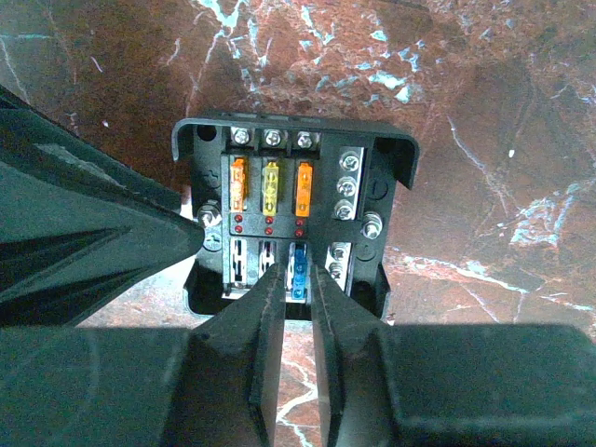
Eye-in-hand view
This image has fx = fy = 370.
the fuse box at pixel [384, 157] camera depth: 14.8 centimetres
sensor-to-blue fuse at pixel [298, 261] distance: 15.4 centimetres
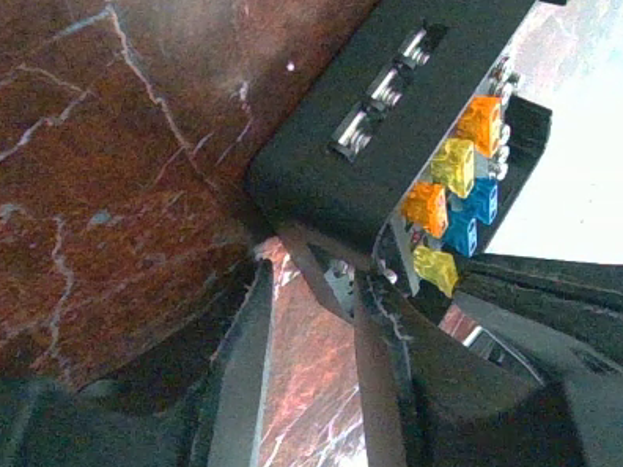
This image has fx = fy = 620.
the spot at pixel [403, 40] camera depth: 13.1 centimetres
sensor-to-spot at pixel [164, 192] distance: 11.0 centimetres
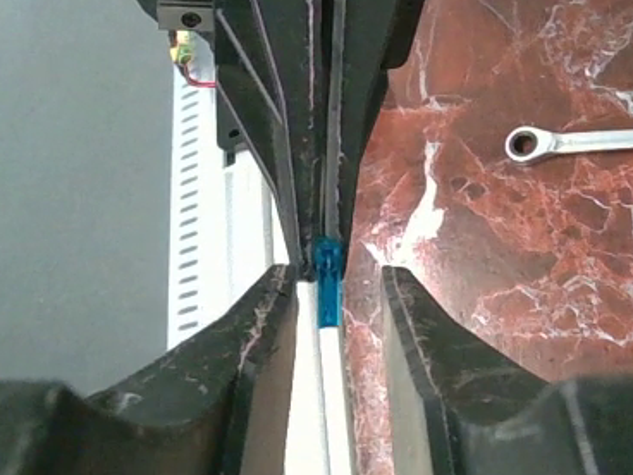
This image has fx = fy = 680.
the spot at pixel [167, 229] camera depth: 49.8 centimetres
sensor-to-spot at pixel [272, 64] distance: 15.2 centimetres
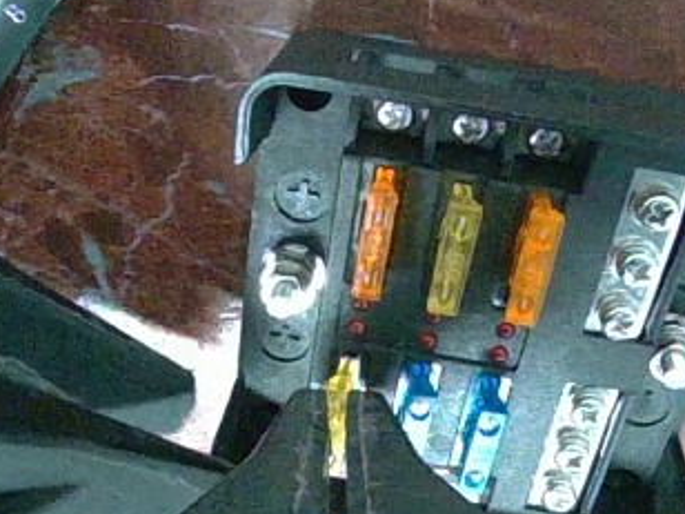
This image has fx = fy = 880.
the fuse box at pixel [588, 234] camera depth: 13.5 centimetres
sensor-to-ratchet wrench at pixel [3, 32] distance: 15.4 centimetres
